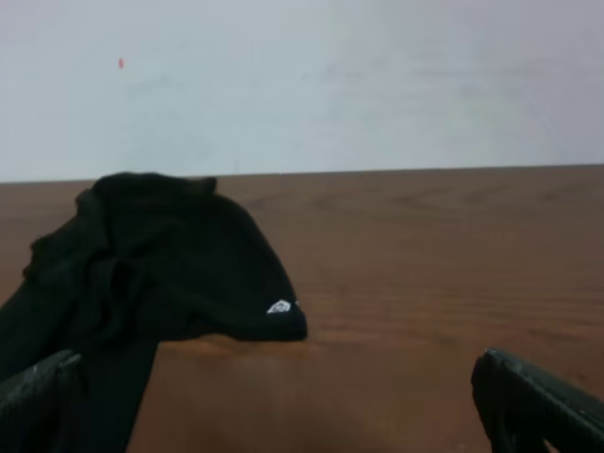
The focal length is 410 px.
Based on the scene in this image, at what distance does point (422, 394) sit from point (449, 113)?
0.440 meters

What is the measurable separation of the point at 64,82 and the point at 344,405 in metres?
0.536

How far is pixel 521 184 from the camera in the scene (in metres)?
0.593

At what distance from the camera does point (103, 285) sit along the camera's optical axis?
302mm

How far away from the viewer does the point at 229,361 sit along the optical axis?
1.014 feet

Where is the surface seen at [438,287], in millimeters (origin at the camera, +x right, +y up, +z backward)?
(128, -57, -391)

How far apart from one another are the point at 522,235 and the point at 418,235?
0.119 metres

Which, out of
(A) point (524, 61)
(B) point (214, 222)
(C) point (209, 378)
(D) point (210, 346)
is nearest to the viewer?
(C) point (209, 378)

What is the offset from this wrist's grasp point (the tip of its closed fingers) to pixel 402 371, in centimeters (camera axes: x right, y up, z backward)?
(7.9, -7.3, -20.9)

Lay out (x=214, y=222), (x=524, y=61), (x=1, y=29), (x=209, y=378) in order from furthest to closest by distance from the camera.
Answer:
(x=524, y=61) → (x=1, y=29) → (x=214, y=222) → (x=209, y=378)

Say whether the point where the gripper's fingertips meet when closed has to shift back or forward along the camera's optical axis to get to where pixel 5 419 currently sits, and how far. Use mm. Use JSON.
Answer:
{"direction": "back", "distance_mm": 30}

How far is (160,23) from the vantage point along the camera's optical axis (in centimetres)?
51.0

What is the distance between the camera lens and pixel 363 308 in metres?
0.364

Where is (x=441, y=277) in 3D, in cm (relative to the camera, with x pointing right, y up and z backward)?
(13.5, -5.0, -40.4)

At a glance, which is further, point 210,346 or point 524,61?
point 524,61

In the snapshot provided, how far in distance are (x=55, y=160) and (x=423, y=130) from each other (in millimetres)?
545

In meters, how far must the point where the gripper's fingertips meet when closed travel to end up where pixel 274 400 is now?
0.205

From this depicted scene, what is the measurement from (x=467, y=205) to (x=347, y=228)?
169 mm

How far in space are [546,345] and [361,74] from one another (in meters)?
0.397

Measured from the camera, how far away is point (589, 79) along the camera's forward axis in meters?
0.594

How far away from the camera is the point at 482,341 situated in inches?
13.10

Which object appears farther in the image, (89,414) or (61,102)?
(61,102)

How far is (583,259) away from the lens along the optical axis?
1.422ft

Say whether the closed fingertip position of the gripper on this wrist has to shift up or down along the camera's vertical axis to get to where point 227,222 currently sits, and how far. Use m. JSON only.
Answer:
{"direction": "up", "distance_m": 0.039}

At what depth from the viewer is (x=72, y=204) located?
53.1 cm

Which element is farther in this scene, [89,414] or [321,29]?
[321,29]

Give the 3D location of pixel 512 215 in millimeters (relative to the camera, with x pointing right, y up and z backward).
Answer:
(258, 13, -512)
